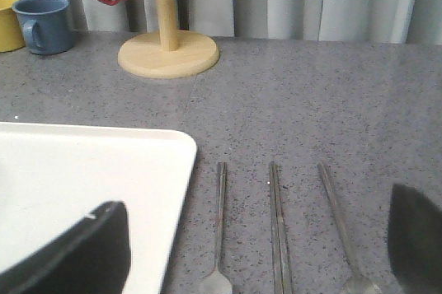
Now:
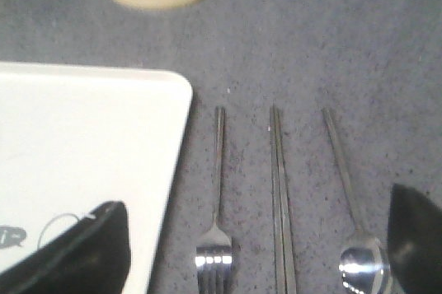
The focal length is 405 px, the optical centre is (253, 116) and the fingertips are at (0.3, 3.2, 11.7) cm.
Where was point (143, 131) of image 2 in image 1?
[149, 184]
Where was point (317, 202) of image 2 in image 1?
[315, 250]
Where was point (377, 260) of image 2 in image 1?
out of view
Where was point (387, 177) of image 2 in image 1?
[381, 227]
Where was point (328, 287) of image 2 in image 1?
out of view
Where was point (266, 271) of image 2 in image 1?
out of view
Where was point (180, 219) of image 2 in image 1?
[183, 267]
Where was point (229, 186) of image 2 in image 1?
[230, 236]
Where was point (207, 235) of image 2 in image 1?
[209, 279]
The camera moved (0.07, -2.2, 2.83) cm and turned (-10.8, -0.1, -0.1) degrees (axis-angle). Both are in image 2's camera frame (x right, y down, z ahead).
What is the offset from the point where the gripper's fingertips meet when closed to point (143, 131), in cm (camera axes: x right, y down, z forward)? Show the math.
Match in image 1: (149, 184)
Lens distortion: small
Without the rotation = (149, 184) rotated by (10.8, 0.1, 0.1) degrees = (151, 107)
Disparity in y = 107 − 131 = -24 px
Pixels from centre = 107 − 116 = -9 px
Depth = (focal length × move down − pixels from centre × move ahead) ÷ disparity = (405 × (-2.2) − (-9) × 2.83) ÷ (-24) = (-891 − (-25.47)) ÷ (-24) = -865.53 ÷ (-24) = 36.1 cm
Right of the camera = (x − centre x) × depth ÷ focal length = (143 − 253) × 36.1 ÷ 405 = -9.8 cm
Down from the camera = (y − centre y) × depth ÷ focal length = (131 − 116) × 36.1 ÷ 405 = 1.3 cm
Offset = (right, down, depth) − fingertips = (-9.8, 1.3, 36.1) − (0.3, 3.2, 11.7) = (-10.1, -1.9, 24.4) cm
Would closing now pinch that exact spot? no
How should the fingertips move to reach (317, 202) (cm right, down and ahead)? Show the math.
Match in image 1: (315, 250)
Lens distortion: small
Without the rotation = (315, 250) rotated by (10.8, 0.1, 0.1) degrees = (313, 169)
Disparity in y = 169 − 202 = -33 px
Pixels from centre = 169 − 116 = 53 px
Depth = (focal length × move down − pixels from centre × move ahead) ÷ disparity = (405 × (-2.2) − 53 × 2.83) ÷ (-33) = (-891 − 149.99) ÷ (-33) = -1040.99 ÷ (-33) = 31.5 cm
Right of the camera = (x − centre x) × depth ÷ focal length = (317 − 253) × 31.5 ÷ 405 = 5.0 cm
Down from the camera = (y − centre y) × depth ÷ focal length = (202 − 116) × 31.5 ÷ 405 = 6.7 cm
Offset = (right, down, depth) − fingertips = (5.0, 6.7, 31.5) − (0.3, 3.2, 11.7) = (4.7, 3.5, 19.8) cm
Would closing now pinch that exact spot? no
